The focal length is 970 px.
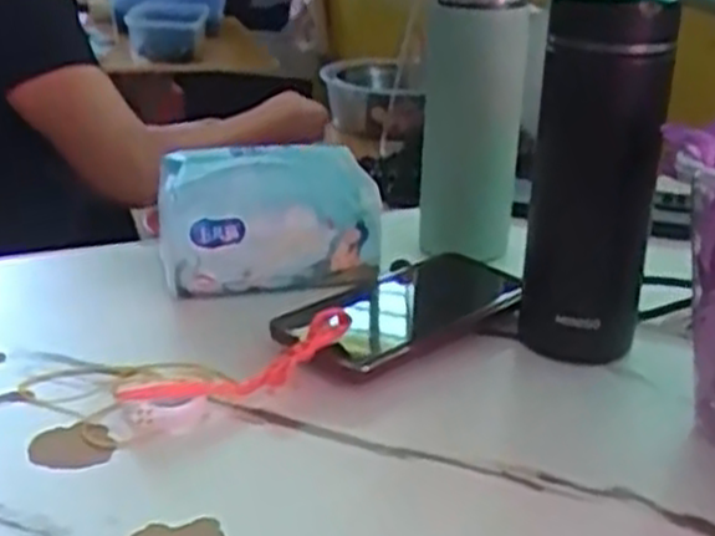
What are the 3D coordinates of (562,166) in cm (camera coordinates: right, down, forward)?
(12.0, -6.0, 57.1)

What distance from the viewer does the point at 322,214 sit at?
0.654m

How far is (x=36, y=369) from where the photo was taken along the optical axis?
544mm

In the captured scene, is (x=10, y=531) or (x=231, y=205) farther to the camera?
(x=231, y=205)

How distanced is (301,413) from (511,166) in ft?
0.952

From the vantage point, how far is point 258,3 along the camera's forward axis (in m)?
2.567

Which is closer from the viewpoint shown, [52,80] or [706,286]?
[706,286]

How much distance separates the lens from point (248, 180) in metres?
0.635

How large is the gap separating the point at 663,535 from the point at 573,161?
22.1cm

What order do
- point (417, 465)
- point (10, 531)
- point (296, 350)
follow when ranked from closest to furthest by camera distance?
point (10, 531) → point (417, 465) → point (296, 350)

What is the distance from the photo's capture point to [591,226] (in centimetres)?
57.3

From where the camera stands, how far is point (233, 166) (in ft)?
2.119

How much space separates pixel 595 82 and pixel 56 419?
1.126 feet

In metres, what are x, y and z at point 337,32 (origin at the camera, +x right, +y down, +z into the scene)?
(-0.049, -0.581, 2.393)

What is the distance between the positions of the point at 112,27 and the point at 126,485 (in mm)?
2293

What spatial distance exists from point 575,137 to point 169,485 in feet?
0.968

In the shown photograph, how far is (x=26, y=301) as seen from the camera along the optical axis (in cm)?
66.9

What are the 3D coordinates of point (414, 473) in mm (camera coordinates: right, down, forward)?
(28, 100, 477)

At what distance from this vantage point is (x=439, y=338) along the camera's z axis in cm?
58.7

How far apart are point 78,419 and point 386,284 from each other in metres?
0.245

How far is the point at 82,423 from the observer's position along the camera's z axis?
0.500 m

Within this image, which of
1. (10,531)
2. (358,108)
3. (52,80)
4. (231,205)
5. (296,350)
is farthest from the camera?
(358,108)

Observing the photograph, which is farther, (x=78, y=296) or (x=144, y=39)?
(x=144, y=39)
